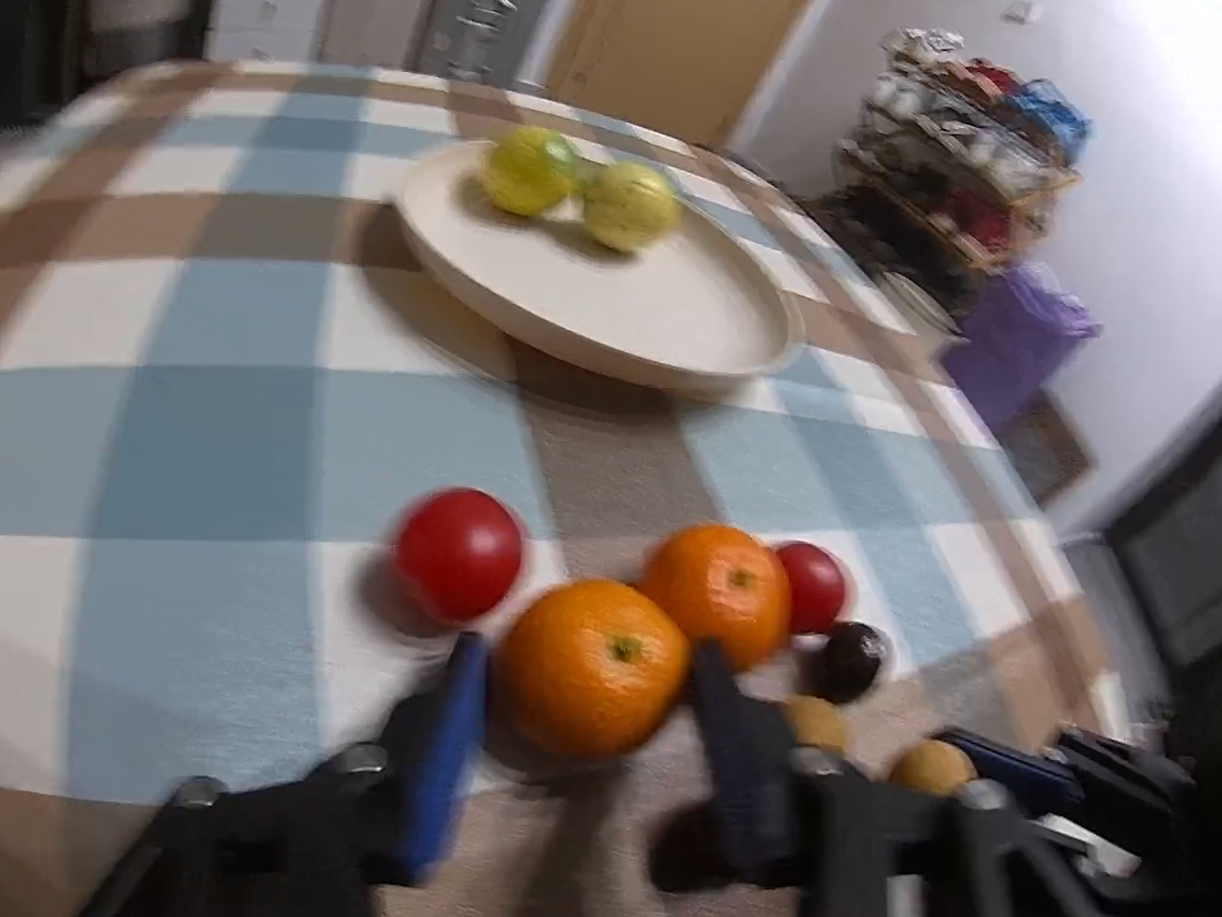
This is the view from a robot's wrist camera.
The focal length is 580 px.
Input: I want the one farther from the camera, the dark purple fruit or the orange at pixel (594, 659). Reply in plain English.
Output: Comparing how far the dark purple fruit and the orange at pixel (594, 659) are from the camera, the farther is the dark purple fruit.
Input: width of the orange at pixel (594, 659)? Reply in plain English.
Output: The width across the orange at pixel (594, 659) works out to 3.6 centimeters.
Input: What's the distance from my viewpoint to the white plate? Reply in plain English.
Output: Relative to the camera, the white plate sits at a depth of 26.9 centimeters.
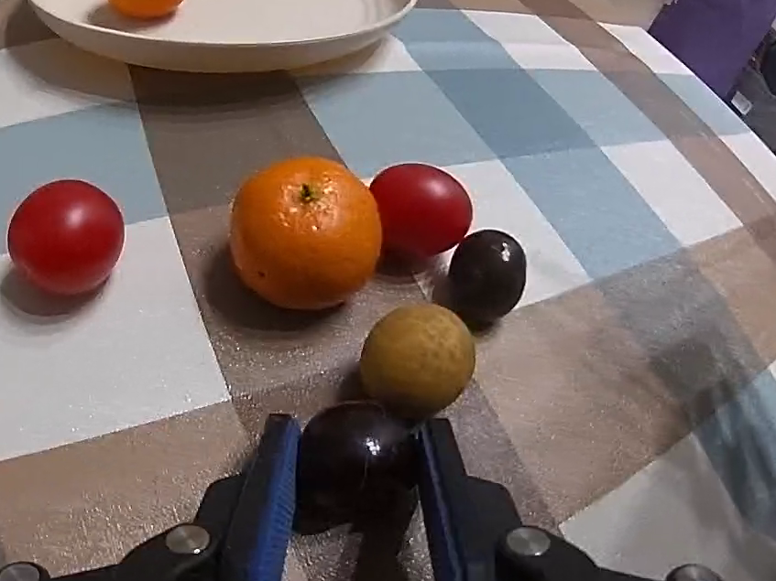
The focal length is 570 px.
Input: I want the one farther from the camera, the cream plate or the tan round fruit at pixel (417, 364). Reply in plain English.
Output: Comparing how far the cream plate and the tan round fruit at pixel (417, 364) are from the camera, the farther is the cream plate.
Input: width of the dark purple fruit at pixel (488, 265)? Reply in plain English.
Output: The width across the dark purple fruit at pixel (488, 265) works out to 2.3 centimeters.
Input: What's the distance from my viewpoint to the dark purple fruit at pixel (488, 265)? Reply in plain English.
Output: Relative to the camera, the dark purple fruit at pixel (488, 265) sits at a depth of 16.1 centimeters.
